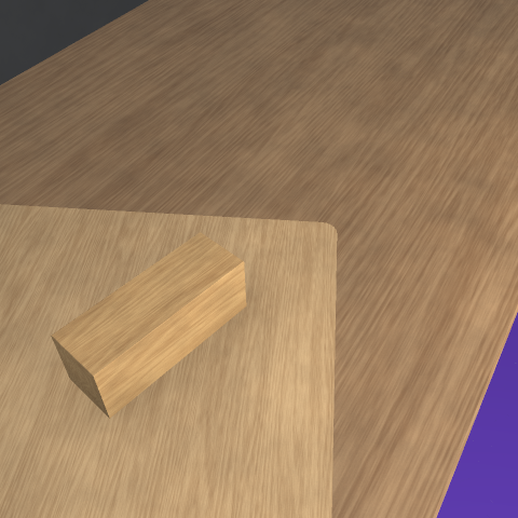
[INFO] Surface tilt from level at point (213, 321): 90 deg
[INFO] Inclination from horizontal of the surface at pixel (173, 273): 0 deg
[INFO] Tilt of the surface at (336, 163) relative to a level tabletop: 0 deg
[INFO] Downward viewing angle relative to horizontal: 46 deg
